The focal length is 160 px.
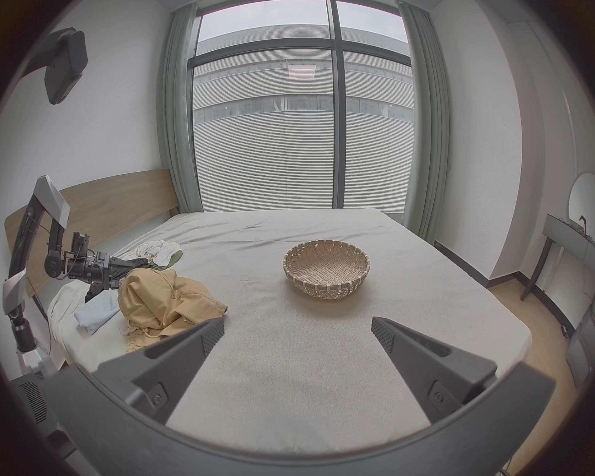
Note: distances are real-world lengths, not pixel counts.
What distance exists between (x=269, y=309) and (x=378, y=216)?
3.706 ft

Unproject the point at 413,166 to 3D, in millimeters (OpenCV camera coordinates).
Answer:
(1054, -649, 1191)

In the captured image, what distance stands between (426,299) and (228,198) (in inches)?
65.36

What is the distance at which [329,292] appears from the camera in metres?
0.391

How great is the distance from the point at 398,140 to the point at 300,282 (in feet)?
5.121

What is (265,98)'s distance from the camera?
1166 millimetres

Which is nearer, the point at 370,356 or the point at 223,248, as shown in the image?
the point at 370,356

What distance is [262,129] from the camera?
1286mm

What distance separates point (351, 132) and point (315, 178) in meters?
0.524

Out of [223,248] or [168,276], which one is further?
[223,248]

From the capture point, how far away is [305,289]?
0.414 m

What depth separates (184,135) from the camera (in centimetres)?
111.2

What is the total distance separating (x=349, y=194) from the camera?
1.411m

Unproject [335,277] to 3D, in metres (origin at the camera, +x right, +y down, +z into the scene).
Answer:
(0.128, 0.133, 0.529)

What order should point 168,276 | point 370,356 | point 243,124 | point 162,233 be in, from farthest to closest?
1. point 243,124
2. point 162,233
3. point 168,276
4. point 370,356

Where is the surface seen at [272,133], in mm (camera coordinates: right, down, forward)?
(-228, -954, 1302)

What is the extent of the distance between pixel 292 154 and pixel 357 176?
62.4 cm

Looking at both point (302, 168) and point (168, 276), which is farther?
point (302, 168)

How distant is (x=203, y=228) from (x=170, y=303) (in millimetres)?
781

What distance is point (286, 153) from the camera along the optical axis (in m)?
1.375

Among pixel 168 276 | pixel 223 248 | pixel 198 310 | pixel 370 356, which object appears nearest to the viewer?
pixel 370 356

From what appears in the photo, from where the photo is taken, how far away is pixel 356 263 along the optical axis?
55.1 centimetres

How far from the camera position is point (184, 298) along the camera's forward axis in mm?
363
